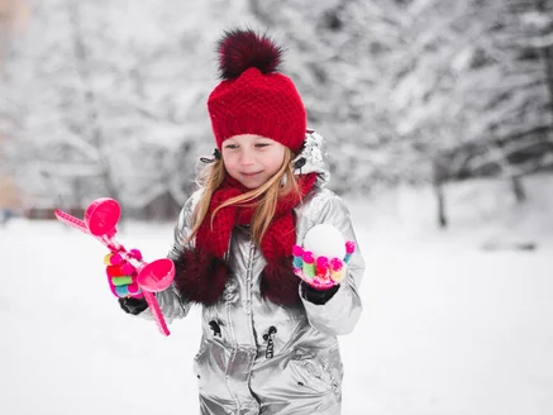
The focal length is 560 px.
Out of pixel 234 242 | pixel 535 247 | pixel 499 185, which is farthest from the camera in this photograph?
pixel 499 185

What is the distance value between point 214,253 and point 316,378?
1.78 ft

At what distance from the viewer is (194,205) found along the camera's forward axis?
7.02 feet

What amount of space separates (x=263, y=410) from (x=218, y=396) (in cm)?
17

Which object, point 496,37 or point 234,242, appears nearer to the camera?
point 234,242

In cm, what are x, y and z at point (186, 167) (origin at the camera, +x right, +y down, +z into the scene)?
(-283, -125, 1760)

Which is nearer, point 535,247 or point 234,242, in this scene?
point 234,242

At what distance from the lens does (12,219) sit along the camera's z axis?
30.8 metres

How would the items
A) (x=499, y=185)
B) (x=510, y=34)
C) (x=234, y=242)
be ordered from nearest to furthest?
1. (x=234, y=242)
2. (x=510, y=34)
3. (x=499, y=185)

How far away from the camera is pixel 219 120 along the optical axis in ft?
6.74

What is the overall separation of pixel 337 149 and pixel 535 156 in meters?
7.22

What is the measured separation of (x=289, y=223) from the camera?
1.90m

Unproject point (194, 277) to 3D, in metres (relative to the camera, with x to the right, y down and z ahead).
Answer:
(-0.28, 0.24, 1.90)

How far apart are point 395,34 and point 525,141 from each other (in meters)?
4.70

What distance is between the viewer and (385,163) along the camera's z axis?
13.5m

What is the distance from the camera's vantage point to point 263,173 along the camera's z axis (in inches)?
79.2

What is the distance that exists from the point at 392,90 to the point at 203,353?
1368 cm

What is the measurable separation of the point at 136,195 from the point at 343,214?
877 inches

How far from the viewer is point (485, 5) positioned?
47.8 feet

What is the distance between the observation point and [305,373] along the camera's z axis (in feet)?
6.15

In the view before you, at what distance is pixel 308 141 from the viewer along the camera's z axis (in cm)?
208

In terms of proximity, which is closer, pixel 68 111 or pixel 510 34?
pixel 510 34

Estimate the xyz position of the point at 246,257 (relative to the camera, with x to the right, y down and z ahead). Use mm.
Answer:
(-105, 172, 1928)
